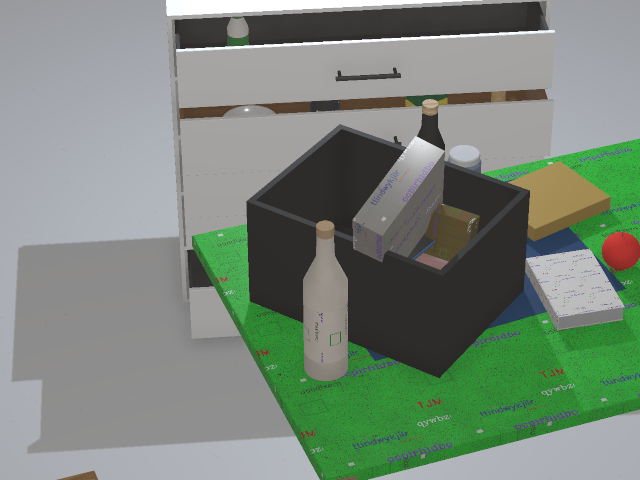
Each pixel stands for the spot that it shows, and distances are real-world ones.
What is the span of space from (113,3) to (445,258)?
2980mm

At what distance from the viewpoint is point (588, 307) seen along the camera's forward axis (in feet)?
11.931

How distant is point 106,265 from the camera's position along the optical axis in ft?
17.205

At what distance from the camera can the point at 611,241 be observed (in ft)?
12.294

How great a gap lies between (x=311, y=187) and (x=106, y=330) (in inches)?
55.83

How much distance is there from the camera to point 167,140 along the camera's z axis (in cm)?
572.1

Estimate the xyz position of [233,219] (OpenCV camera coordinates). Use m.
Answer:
(-0.210, -0.050, 4.967)

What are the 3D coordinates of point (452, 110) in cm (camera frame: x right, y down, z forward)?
(30.1, -29.4, 464.7)

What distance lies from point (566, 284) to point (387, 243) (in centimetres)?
42.5

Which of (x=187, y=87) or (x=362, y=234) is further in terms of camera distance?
(x=187, y=87)

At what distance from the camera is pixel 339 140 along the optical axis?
3774 mm

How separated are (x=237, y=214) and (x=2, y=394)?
0.699m

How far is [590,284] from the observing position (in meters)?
3.692

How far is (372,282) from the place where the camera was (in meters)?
3.500

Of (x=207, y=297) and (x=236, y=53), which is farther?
(x=207, y=297)

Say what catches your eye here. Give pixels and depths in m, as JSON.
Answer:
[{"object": "book", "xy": [574, 289], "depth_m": 3.680}, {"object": "bottle", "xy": [325, 311], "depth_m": 3.434}]

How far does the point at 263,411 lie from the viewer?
4773 mm

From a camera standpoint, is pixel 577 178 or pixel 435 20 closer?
pixel 577 178
